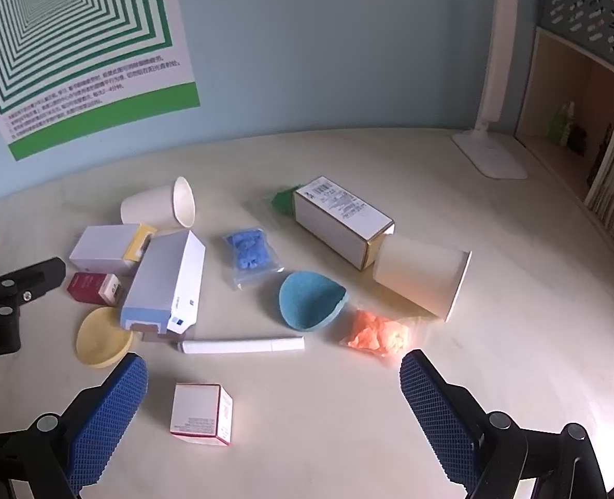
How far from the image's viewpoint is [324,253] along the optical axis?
37.3 centimetres

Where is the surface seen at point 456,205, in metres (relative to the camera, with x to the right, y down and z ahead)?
(0.220, -0.065, 0.428)

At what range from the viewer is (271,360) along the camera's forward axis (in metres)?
0.28

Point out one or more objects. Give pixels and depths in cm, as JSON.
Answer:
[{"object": "white lamp", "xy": [497, 102], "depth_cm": 47.0}, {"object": "striped green poster", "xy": [72, 34], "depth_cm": 35.4}]

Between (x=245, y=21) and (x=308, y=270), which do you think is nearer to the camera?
(x=308, y=270)

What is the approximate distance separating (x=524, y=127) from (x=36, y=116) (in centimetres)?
108.3

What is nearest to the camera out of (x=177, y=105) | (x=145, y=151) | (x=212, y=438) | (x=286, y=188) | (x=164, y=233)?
(x=212, y=438)

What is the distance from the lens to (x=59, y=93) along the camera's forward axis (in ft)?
1.40

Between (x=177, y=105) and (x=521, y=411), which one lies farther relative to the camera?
(x=177, y=105)

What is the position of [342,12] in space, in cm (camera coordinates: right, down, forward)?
(7.3, -40.5, 43.3)

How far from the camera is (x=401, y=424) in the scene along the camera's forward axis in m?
0.24

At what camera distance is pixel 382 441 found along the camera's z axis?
0.23 metres

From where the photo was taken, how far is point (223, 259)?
0.37 metres

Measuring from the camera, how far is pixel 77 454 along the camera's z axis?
0.05 m

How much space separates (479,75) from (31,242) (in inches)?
36.23

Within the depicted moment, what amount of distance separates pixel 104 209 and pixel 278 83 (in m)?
0.37

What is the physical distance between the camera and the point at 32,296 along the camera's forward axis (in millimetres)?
123

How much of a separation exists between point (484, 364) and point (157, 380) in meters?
0.33
